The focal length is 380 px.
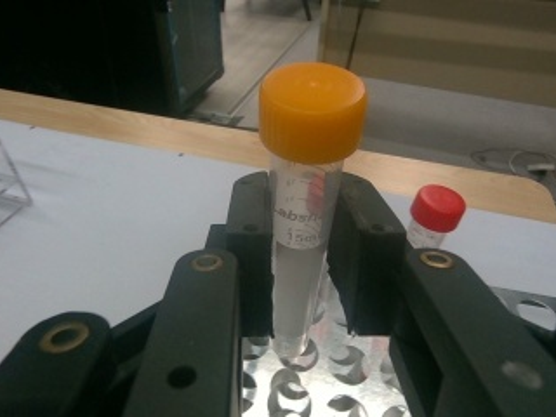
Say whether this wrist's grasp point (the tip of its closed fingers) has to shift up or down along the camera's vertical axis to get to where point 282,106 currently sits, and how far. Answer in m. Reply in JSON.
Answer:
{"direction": "up", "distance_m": 0.022}

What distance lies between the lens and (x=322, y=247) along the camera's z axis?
8.9 cm

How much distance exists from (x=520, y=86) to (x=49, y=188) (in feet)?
4.765

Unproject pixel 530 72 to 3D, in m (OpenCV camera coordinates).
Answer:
(0.836, -0.452, 1.254)

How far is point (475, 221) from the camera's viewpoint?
35.0 cm

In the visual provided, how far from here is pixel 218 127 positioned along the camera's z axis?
19.81 inches

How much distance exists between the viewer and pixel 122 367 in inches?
2.46

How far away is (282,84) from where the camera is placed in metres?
0.063

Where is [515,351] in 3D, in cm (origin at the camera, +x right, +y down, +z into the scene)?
(3.2, 1.9, 5.1)

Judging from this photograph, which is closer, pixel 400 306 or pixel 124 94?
pixel 400 306

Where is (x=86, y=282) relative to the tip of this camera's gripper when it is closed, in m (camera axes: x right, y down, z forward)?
(-0.155, 0.050, 0.175)

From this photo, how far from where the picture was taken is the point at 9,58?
3.607 ft

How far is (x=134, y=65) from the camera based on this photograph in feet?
4.608

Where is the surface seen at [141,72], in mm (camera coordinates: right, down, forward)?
(-522, -522, 1431)

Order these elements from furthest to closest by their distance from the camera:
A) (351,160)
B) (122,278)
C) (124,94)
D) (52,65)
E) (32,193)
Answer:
(124,94) > (52,65) > (351,160) > (32,193) > (122,278)

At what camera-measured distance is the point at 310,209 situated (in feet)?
0.249

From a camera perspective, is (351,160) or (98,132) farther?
(98,132)

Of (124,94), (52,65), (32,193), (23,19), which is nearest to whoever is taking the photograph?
(32,193)

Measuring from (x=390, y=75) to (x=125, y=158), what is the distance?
47.92 inches

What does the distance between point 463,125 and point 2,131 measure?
1930 millimetres

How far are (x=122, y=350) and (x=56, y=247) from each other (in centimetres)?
29.5

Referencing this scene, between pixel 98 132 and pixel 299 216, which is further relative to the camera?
pixel 98 132

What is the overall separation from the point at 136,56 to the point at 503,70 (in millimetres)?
1290

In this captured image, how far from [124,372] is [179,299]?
15 mm

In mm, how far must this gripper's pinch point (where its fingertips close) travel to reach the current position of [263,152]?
360

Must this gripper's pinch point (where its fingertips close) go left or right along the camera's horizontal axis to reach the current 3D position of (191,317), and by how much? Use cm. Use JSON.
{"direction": "left", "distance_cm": 2.0}

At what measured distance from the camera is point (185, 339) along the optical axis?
5.4 centimetres
